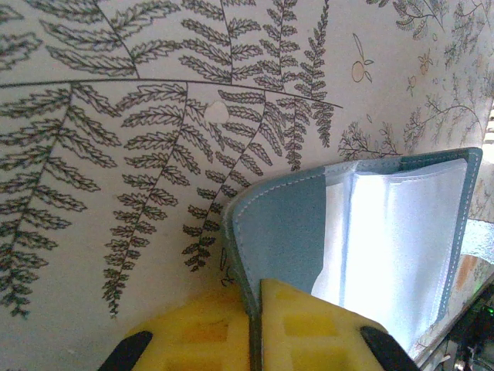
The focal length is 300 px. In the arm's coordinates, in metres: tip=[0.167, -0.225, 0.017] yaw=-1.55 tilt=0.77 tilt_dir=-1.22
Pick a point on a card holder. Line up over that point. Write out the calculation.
Card holder: at (279, 235)
Where the gripper would land: (245, 290)
Gap right in the image ≈ 0.010 m
Gap up in the image ≈ 0.018 m
Image right, in the arm's axes = (cos(yaw), sin(yaw)) = (cos(-1.55), sin(-1.55)) = (0.021, -1.000)
Image up, in the arm's axes = (-sin(yaw), cos(yaw)) = (1.000, 0.021)
Move = gap right × image right + gap up × image up = 0.010 × (0.021, -1.000) + 0.018 × (1.000, 0.021) = (0.018, -0.010) m
Goal = tip + move = (0.167, -0.225) + (0.018, -0.010) = (0.185, -0.235) m
Length of the move = √(0.018² + (-0.010)²) = 0.021 m
Lined up to begin with (within 0.02 m)? 0.021 ≥ 0.02, so no
